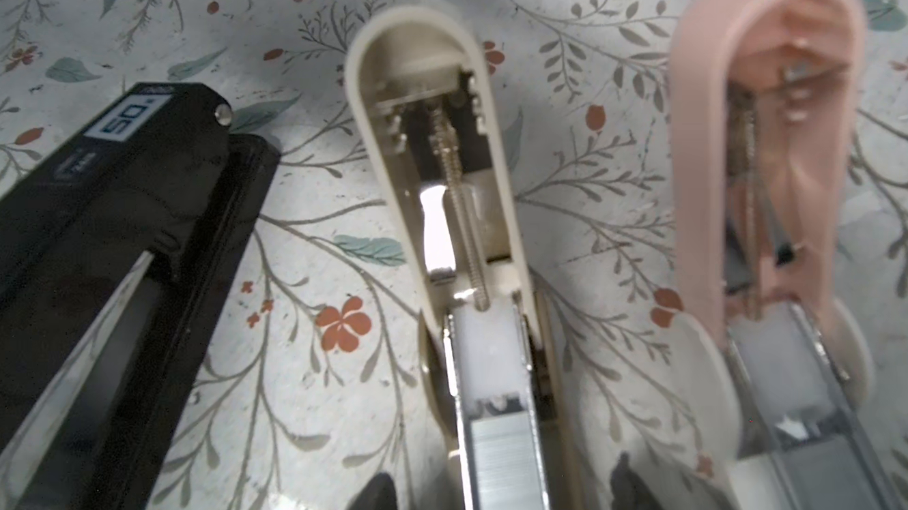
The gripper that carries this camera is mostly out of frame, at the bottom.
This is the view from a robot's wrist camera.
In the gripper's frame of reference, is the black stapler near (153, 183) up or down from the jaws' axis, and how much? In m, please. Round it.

0.05 metres up

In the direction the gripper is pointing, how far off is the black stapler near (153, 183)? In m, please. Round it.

0.05 metres

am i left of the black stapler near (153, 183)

No

